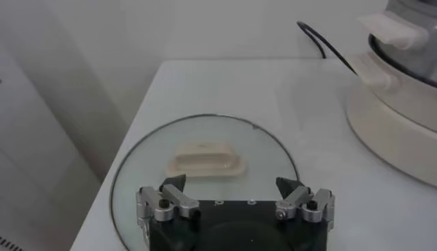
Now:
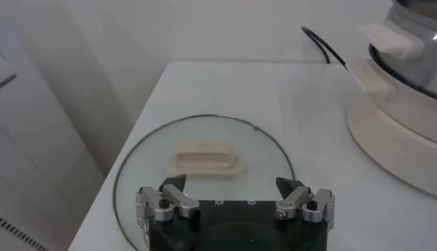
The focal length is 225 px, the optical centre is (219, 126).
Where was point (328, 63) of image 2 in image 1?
[324, 58]
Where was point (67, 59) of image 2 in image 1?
[56, 62]
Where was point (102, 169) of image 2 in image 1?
[98, 175]
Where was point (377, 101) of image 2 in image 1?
[379, 94]
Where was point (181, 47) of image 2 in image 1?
[175, 46]
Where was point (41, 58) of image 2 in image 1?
[29, 61]
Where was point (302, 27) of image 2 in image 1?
[298, 22]
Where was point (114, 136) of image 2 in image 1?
[108, 140]
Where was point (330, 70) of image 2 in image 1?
[326, 65]
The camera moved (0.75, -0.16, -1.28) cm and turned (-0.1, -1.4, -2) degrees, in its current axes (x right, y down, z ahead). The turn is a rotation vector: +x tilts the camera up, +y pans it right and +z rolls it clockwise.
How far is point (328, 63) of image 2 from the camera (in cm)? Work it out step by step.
Match in image 1: (324, 58)
Lens distortion: small
With the camera's turn undone = (324, 58) rotated by (0.1, 1.4, 2) degrees = (333, 61)
Parallax in x = 333 − 328 = 5 px, too small to triangulate
Depth by eye ≈ 61.2 cm
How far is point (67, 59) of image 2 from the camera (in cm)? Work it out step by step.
Match in image 1: (56, 62)
Lens distortion: small
With the camera's turn undone = (56, 62) rotated by (0.1, 1.4, 2) degrees = (66, 57)
Parallax in y = 57 − 59 = -2 px, too small to triangulate
Depth by eye ≈ 66.4 cm
